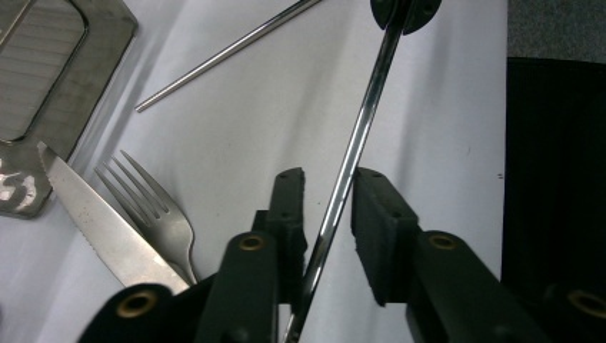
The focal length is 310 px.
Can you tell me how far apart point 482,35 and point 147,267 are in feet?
0.751

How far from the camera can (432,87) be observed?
180mm

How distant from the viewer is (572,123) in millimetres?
225

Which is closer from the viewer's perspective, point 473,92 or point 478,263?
point 478,263

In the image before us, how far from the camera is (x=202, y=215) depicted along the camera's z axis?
0.555 feet

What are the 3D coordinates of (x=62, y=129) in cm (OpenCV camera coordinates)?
(-13.9, -2.5, 17.7)

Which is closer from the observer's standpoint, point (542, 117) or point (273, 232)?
point (273, 232)

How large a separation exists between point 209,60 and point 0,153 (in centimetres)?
11.9

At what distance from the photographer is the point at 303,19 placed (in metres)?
0.208

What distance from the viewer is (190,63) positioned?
205 millimetres

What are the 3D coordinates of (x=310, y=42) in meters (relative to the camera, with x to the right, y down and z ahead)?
(0.005, -0.084, 0.201)

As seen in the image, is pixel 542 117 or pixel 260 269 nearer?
pixel 260 269

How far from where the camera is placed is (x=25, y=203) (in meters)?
0.167

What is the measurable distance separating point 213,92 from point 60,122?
87 millimetres

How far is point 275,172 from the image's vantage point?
173 millimetres

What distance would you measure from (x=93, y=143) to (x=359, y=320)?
0.185m

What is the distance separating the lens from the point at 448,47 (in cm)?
18.8

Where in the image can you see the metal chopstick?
(353, 152)
